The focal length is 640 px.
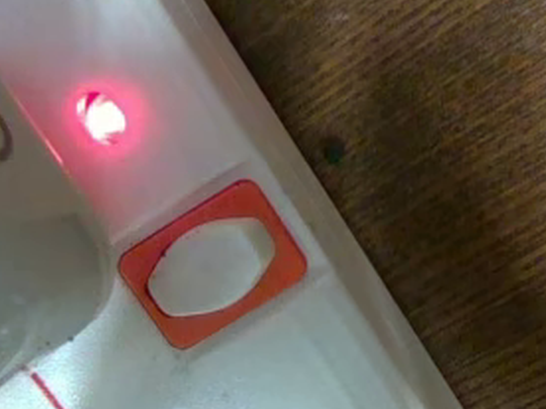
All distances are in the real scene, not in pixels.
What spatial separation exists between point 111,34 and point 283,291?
0.040m

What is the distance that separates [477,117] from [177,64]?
4.5 cm

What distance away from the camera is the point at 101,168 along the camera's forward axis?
0.090 metres

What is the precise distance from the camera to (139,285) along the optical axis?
0.090 m

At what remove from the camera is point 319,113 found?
0.342ft

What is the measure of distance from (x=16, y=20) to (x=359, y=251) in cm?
5.5

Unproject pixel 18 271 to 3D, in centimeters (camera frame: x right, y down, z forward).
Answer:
(-2.4, 0.7, 6.7)

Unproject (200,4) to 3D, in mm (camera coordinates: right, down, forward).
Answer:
(-10, -29, 100)

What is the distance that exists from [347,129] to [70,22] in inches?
1.60

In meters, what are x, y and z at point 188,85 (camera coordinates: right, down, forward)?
(-0.010, -0.015, 0.089)

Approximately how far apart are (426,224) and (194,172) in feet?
0.124

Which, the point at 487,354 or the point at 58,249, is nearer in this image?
the point at 58,249

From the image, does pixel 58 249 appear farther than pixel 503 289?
No

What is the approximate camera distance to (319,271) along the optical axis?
8.9cm

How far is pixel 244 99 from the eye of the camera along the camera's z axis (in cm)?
9.4

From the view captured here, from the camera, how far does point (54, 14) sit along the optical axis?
90 mm

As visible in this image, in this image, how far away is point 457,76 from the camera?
0.320ft

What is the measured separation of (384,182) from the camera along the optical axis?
0.103 metres

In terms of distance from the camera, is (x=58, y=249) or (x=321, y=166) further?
(x=321, y=166)

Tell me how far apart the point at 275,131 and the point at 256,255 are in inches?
0.81

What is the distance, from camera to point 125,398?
94mm
